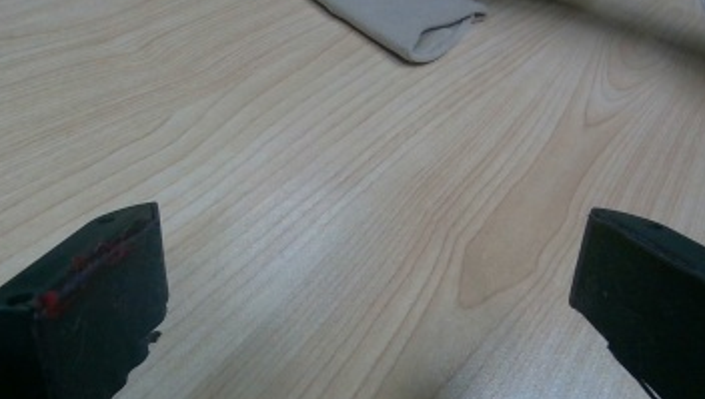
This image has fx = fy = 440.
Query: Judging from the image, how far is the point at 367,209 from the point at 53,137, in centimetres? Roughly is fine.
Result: 12 centimetres.
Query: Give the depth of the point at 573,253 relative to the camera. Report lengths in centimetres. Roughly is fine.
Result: 16 centimetres.
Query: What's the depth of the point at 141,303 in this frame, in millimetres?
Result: 75 millimetres.
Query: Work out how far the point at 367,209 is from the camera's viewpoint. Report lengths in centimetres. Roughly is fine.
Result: 16 centimetres.
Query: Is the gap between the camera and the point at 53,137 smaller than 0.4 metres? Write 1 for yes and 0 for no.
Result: 1
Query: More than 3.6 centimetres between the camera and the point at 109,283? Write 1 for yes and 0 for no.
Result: 1
